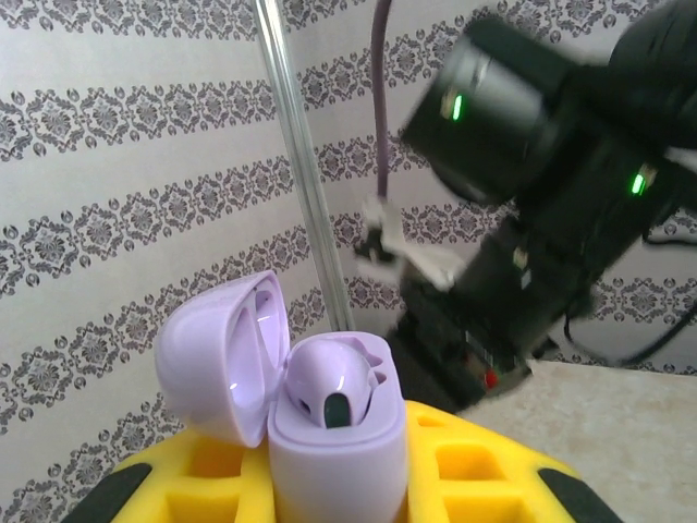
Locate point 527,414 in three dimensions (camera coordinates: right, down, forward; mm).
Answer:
(237, 190, 542)

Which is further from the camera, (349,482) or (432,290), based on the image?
(432,290)

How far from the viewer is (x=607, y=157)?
0.177 m

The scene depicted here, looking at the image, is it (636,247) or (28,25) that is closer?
(28,25)

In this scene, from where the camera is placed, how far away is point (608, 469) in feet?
1.446

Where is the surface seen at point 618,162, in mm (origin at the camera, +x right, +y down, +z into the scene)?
(114, -42, 175)

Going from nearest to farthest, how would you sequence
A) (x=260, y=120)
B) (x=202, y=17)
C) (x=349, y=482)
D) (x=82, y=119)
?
1. (x=349, y=482)
2. (x=82, y=119)
3. (x=202, y=17)
4. (x=260, y=120)

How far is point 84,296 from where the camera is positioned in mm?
517

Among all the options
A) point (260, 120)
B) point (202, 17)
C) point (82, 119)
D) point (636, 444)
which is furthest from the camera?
point (260, 120)

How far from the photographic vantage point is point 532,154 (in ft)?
0.587

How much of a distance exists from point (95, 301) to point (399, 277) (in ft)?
1.412

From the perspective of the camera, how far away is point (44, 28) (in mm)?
486

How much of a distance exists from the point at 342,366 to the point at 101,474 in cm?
60.0

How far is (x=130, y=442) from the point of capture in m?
0.557

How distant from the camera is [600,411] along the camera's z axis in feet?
1.698

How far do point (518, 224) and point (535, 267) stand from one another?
0.023m

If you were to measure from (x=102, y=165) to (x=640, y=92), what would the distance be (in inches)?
22.14

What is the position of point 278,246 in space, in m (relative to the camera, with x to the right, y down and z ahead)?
(-0.116, -0.034, 0.790)

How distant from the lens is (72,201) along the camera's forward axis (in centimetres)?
50.8

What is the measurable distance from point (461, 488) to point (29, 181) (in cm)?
56.3

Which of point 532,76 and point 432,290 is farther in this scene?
point 432,290

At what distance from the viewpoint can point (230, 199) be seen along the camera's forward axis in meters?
0.701
